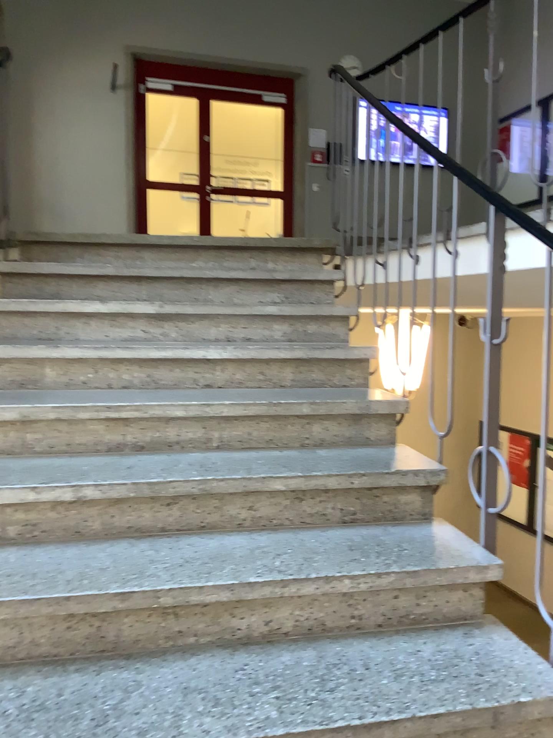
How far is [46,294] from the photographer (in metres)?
2.60

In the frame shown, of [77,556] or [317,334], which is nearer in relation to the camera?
[77,556]

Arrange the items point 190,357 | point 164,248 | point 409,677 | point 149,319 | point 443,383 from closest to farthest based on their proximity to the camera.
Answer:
point 409,677, point 443,383, point 190,357, point 149,319, point 164,248

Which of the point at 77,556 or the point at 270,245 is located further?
the point at 270,245

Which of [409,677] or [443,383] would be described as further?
[443,383]

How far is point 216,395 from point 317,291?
0.93 m

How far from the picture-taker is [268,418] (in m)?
2.05

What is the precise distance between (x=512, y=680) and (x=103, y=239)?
8.82 ft

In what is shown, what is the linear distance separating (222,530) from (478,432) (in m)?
0.77

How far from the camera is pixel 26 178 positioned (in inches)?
137

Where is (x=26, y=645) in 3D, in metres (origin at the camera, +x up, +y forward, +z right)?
(-0.64, 1.39, -0.56)

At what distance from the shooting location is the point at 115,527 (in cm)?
168

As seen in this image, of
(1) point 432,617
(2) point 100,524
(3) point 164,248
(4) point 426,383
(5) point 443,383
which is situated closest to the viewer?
(1) point 432,617

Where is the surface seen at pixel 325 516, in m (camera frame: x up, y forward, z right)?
(-0.45, 1.80, 0.15)

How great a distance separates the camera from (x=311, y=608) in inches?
59.0

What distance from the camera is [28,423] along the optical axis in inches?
75.6

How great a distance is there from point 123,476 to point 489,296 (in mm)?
1137

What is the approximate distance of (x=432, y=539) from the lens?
1.67 metres

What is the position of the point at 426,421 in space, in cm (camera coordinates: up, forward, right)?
(-19, 199, 49)

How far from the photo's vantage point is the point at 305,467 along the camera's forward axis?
6.21 ft

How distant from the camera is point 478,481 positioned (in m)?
1.71

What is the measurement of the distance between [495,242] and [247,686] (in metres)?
1.26

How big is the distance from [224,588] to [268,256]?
77.1 inches
